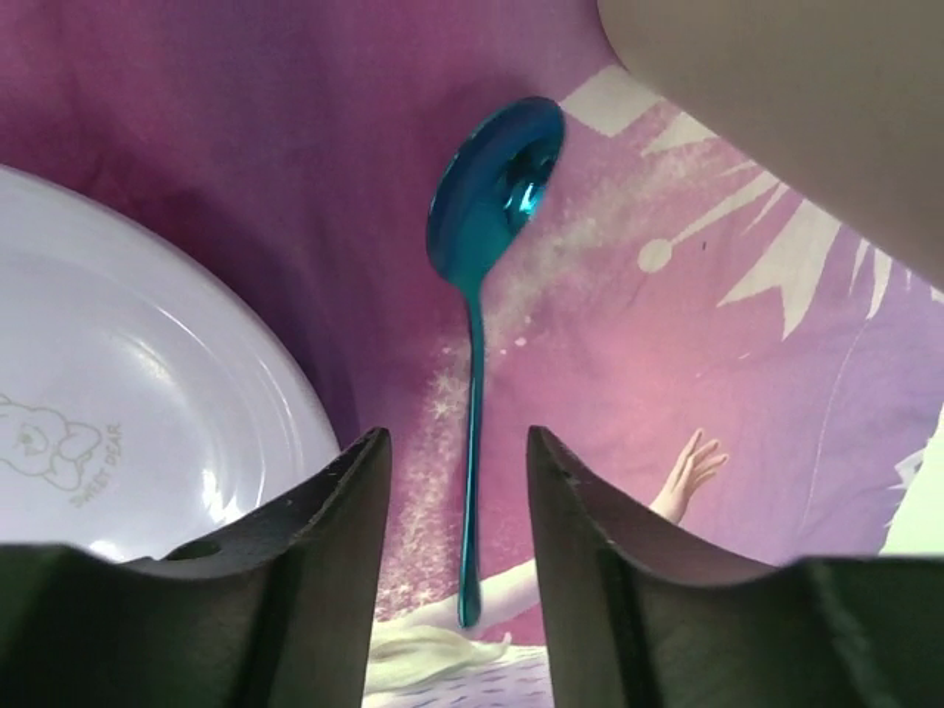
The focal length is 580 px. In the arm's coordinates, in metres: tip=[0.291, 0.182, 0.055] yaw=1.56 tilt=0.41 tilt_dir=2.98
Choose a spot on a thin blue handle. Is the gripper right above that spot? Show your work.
Thin blue handle: at (469, 590)
Going straight down, the gripper lands at: (451, 371)
Gap right in the picture ≈ 0.008 m
Gap up in the picture ≈ -0.105 m
Picture right, in the arm's axes = (cos(yaw), sin(yaw)) = (cos(1.56), sin(1.56)) = (0.011, 1.000)
Picture up, in the arm's axes = (-sin(yaw), cos(yaw)) = (-1.000, 0.011)
Move = gap right * picture right + gap up * picture up = 0.008 * (0.011, 1.000) + (-0.105) * (-1.000, 0.011) = (0.105, 0.007) m
New position = tip + move = (0.291, 0.182) + (0.105, 0.007) = (0.396, 0.189) m
Distance to move = sqrt(0.105^2 + 0.007^2) = 0.105 m
Lined up (within 0.02 m)? 0.105 >= 0.02, so no
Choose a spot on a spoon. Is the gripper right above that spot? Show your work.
Spoon: at (490, 191)
Going straight down, the gripper lands at: (451, 371)
Gap right in the picture ≈ 0.010 m
Gap up in the picture ≈ 0.057 m
Picture right, in the arm's axes = (cos(yaw), sin(yaw)) = (cos(1.56), sin(1.56)) = (0.011, 1.000)
Picture up, in the arm's axes = (-sin(yaw), cos(yaw)) = (-1.000, 0.011)
Move = gap right * picture right + gap up * picture up = 0.010 * (0.011, 1.000) + 0.057 * (-1.000, 0.011) = (-0.057, 0.011) m
New position = tip + move = (0.291, 0.182) + (-0.057, 0.011) = (0.234, 0.193) m
Distance to move = sqrt((-0.057)^2 + 0.011^2) = 0.058 m
Lined up (within 0.02 m)? 0.058 >= 0.02, so no
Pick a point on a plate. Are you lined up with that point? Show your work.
Plate: at (158, 413)
Going straight down, the gripper lands at: (451, 371)
Gap right in the picture ≈ -0.091 m
Gap up in the picture ≈ -0.011 m
Picture right, in the arm's axes = (cos(yaw), sin(yaw)) = (cos(1.56), sin(1.56)) = (0.011, 1.000)
Picture up, in the arm's axes = (-sin(yaw), cos(yaw)) = (-1.000, 0.011)
Move = gap right * picture right + gap up * picture up = -0.091 * (0.011, 1.000) + (-0.011) * (-1.000, 0.011) = (0.010, -0.091) m
New position = tip + move = (0.291, 0.182) + (0.010, -0.091) = (0.301, 0.091) m
Distance to move = sqrt(0.010^2 + (-0.091)^2) = 0.092 m
Lined up (within 0.02 m)? 0.092 >= 0.02, so no
